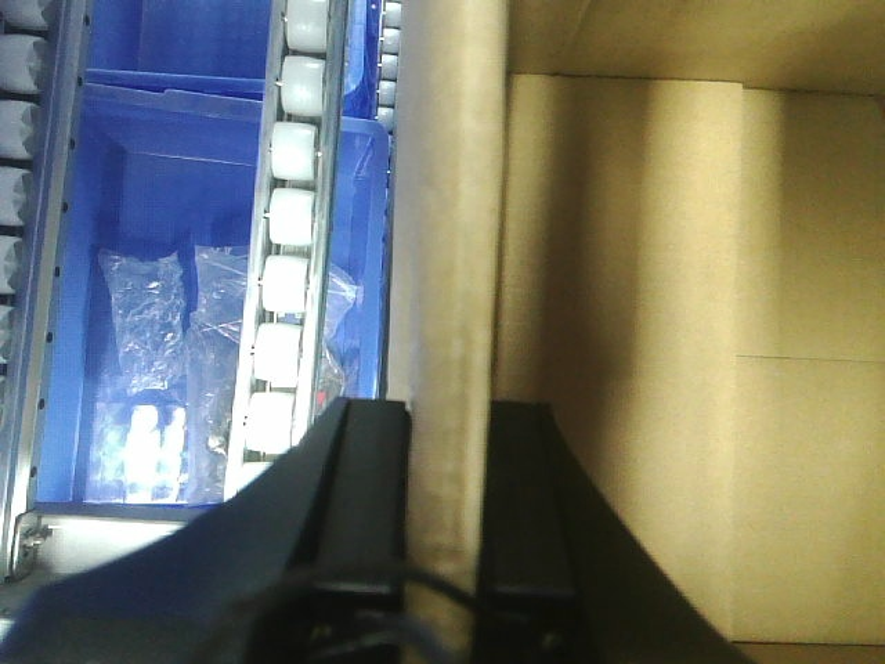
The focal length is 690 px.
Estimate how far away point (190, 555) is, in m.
0.073
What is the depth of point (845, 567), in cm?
31.5
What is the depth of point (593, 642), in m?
0.066
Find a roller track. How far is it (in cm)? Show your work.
Position in the image: (284, 277)
Endpoints: (252, 245), (328, 253)
Size in pixels = √((328 − 252)² + (253 − 245)²) = 76 px
Real size ≈ 4.3 cm
Depth = focal length × real size ÷ size in pixels = 690 × 4.3 ÷ 76 = 39.0 cm
